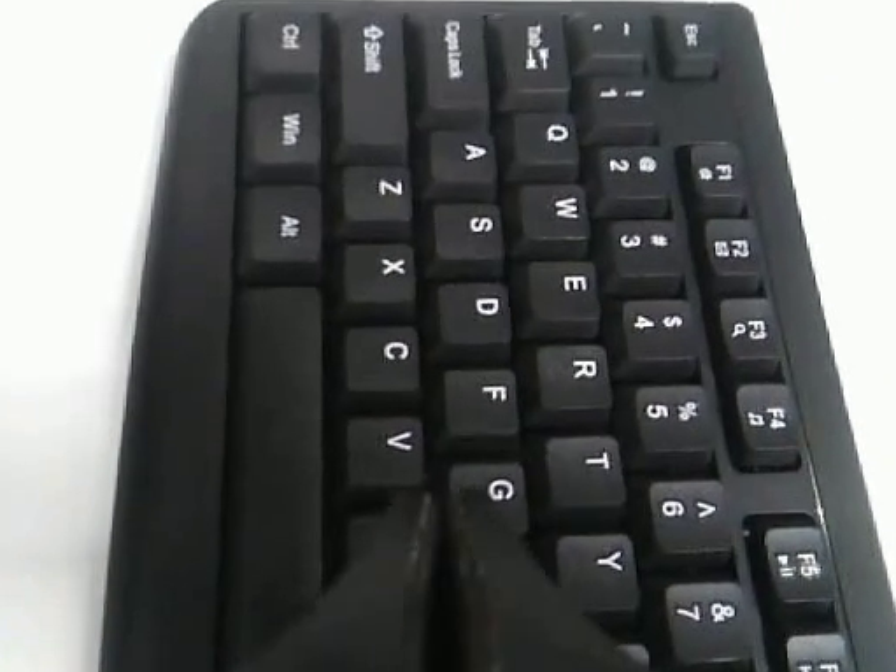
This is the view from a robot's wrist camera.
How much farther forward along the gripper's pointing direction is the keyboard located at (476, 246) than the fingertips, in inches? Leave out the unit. 3.0
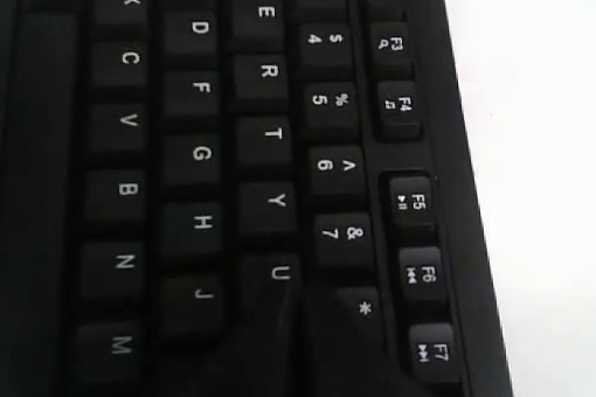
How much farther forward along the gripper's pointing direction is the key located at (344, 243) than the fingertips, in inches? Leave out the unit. 1.2
